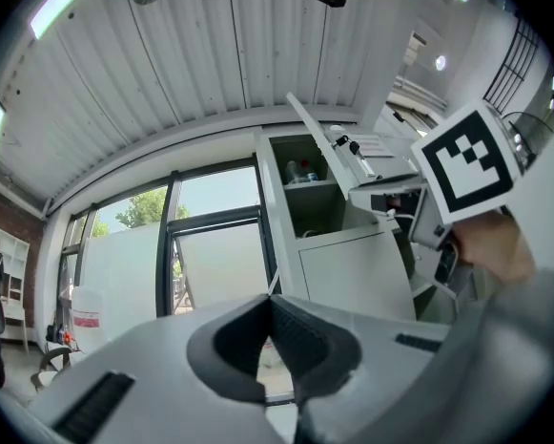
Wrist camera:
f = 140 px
Tell me how far into the scene the spot at pixel (189, 240) sits, measured from the camera. Round it.
Around 1.17 metres.
Work out how far the spot at pixel (180, 104) is from the spot at pixel (261, 218). Round it.
Around 1.36 metres.
The spot at pixel (235, 193) is how far from the spot at pixel (160, 207)? Round it.
Around 0.84 metres.
please estimate depth for the spot at pixel (235, 193)
Round it.
Around 1.36 metres.
